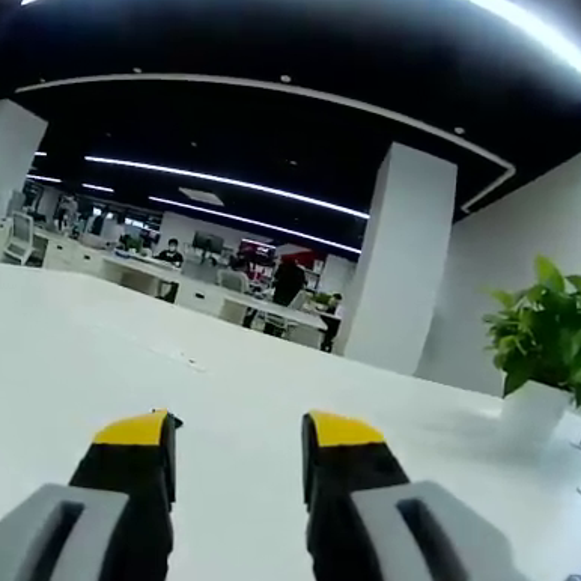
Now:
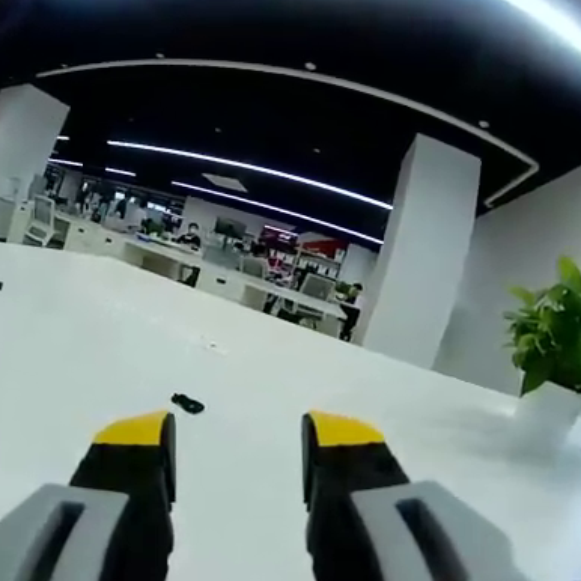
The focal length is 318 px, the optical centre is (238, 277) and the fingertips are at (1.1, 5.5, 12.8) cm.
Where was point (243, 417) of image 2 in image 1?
[231, 430]
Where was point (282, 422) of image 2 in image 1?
[267, 433]
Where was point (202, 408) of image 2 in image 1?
[181, 425]
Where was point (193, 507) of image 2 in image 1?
[191, 510]
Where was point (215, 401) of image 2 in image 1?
[199, 416]
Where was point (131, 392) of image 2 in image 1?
[118, 399]
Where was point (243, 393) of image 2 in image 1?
[229, 406]
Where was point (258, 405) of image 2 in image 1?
[242, 417]
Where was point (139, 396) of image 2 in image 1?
[127, 403]
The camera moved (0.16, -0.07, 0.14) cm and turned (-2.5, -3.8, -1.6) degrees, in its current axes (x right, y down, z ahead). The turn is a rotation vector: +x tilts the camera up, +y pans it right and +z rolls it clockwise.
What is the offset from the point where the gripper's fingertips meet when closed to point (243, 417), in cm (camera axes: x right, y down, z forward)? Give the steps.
Same point in image 1: (231, 430)
Lens distortion: too large to triangulate
Estimated depth ≈ 30.5 cm
Right of the camera ≈ 0.5 cm
Down from the camera ≈ 14.5 cm
From the fingertips = (right, down, depth) - fingertips = (0.5, 14.5, 30.5) - (1.1, 5.5, 12.8) = (-0.6, 9.0, 17.7) cm
Would the fingertips close on that exact spot? no
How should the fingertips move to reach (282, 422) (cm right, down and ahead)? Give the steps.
Same point in image 1: (267, 433)
Lens distortion: too large to triangulate
Estimated depth ≈ 31.9 cm
Right of the camera ≈ 4.8 cm
Down from the camera ≈ 15.8 cm
From the fingertips = (right, down, depth) - fingertips = (4.8, 15.8, 31.9) - (1.1, 5.5, 12.8) = (3.7, 10.3, 19.1) cm
Would the fingertips close on that exact spot? no
